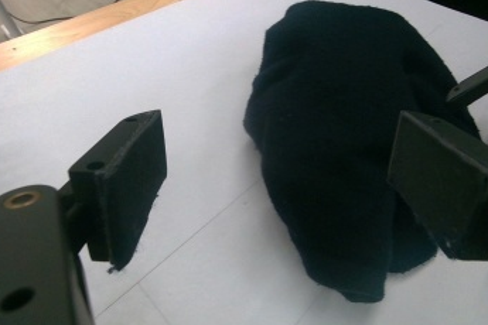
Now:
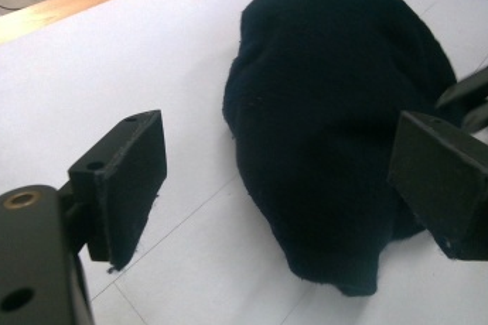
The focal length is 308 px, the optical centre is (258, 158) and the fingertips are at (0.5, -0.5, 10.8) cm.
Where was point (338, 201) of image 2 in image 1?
[351, 211]
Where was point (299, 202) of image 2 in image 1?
[314, 211]
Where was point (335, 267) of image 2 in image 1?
[346, 273]
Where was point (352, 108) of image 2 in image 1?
[365, 125]
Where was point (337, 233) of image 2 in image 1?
[349, 241]
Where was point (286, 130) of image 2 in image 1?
[305, 144]
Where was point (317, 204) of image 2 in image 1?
[331, 213]
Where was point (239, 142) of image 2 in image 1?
[265, 153]
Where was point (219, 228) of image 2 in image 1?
[237, 234]
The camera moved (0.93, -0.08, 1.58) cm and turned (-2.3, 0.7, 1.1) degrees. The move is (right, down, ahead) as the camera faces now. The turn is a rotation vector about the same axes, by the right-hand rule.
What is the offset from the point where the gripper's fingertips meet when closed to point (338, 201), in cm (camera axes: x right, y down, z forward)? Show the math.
Same point in image 1: (351, 211)
Lens distortion: small
Without the rotation = (351, 211) rotated by (2.3, -0.7, -1.1) degrees = (347, 196)
Disparity in x = 347 − 338 = 9 px, too small to triangulate
Estimated depth ≈ 16.0 cm
Right of the camera = (x − centre x) × depth ÷ focal length = (338 − 258) × 16.0 ÷ 308 = 4.2 cm
Down from the camera = (y − centre y) × depth ÷ focal length = (201 − 158) × 16.0 ÷ 308 = 2.2 cm
From the fingertips = (right, down, depth) − fingertips = (4.2, 2.2, 16.0) − (0.5, -0.5, 10.8) = (3.7, 2.7, 5.2) cm
Would the fingertips close on that exact spot? no
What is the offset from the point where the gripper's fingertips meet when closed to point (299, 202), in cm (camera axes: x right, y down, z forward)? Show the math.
Same point in image 1: (314, 211)
Lens distortion: small
Without the rotation = (314, 211) rotated by (2.3, -0.7, -1.1) degrees = (311, 197)
Disparity in x = 311 − 299 = 12 px
Pixels from centre = 311 − 258 = 53 px
Depth = (focal length × move right − pixels from centre × move ahead) ÷ disparity = (308 × 0.93 − 53 × 1.58) ÷ 12 = (286.44 − 83.74) ÷ 12 = 202.7 ÷ 12 = 16.9 cm
Right of the camera = (x − centre x) × depth ÷ focal length = (299 − 258) × 16.9 ÷ 308 = 2.2 cm
Down from the camera = (y − centre y) × depth ÷ focal length = (202 − 158) × 16.9 ÷ 308 = 2.4 cm
From the fingertips = (right, down, depth) − fingertips = (2.2, 2.4, 16.9) − (0.5, -0.5, 10.8) = (1.7, 2.9, 6.1) cm
Would the fingertips close on that exact spot? no
